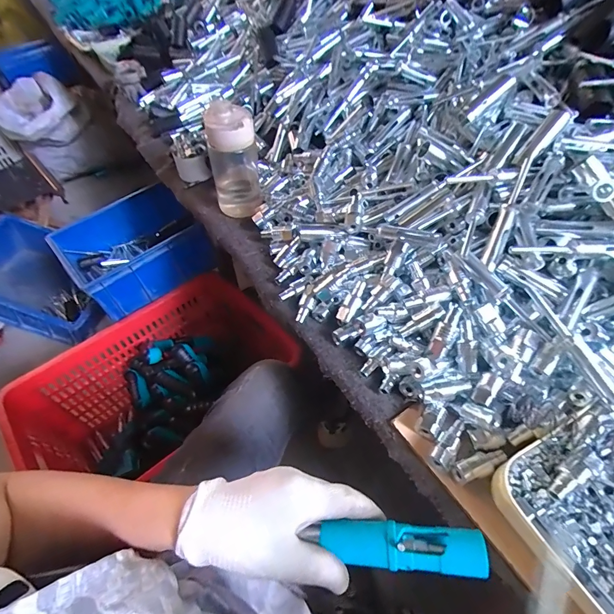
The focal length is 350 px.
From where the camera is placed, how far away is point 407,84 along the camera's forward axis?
0.556m

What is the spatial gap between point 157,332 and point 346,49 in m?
0.745

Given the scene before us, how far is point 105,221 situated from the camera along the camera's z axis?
103.1cm

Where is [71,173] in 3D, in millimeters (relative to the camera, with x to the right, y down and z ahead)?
(-1226, -694, 1834)

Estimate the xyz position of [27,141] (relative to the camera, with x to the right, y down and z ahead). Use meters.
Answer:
(-1.299, -0.770, 1.637)

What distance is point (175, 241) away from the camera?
83.2cm

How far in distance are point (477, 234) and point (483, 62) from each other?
0.295 m

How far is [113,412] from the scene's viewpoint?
38.43 inches

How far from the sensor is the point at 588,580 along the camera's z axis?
0.245 m

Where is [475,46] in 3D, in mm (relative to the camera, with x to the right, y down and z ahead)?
(245, -378, 511)

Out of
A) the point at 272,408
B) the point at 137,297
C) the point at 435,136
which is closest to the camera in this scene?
the point at 435,136

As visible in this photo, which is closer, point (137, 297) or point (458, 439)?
point (458, 439)

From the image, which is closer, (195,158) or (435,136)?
(435,136)

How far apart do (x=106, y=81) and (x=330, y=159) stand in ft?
2.947

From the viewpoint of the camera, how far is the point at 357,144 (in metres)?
0.557

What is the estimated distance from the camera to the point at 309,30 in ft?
2.178

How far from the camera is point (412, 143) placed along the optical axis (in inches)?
19.98

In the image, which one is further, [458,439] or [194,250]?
[194,250]

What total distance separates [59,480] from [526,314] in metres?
0.471

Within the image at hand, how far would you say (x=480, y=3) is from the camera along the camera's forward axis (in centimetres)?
54.2

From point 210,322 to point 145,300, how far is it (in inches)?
7.54

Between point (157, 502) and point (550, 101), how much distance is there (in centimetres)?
59.8

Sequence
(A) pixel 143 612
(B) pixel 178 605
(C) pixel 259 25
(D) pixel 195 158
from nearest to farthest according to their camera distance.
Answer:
(A) pixel 143 612 < (B) pixel 178 605 < (D) pixel 195 158 < (C) pixel 259 25
